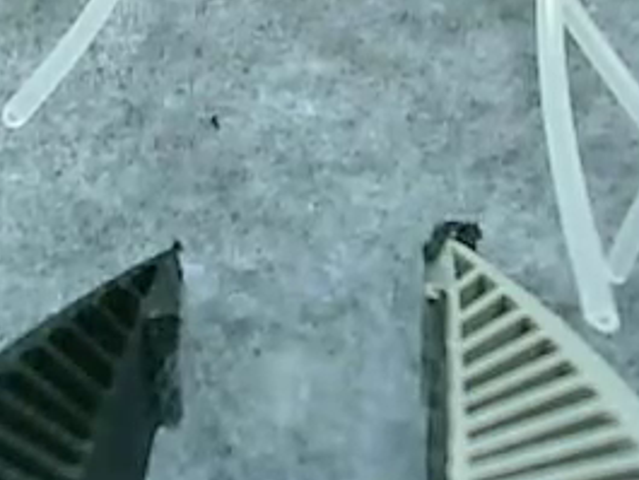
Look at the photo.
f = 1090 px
Which would the camera see as farther away: the spot at x=611, y=420 or the spot at x=403, y=184?
Answer:
the spot at x=403, y=184
How far does the camera sit from the spot at x=283, y=363, in cm? A rough figure will do. Don't use digits.
Answer:
fourteen centimetres
The spot at x=389, y=307 and the spot at x=13, y=358: which one is nearer to the camera?
Answer:
the spot at x=13, y=358
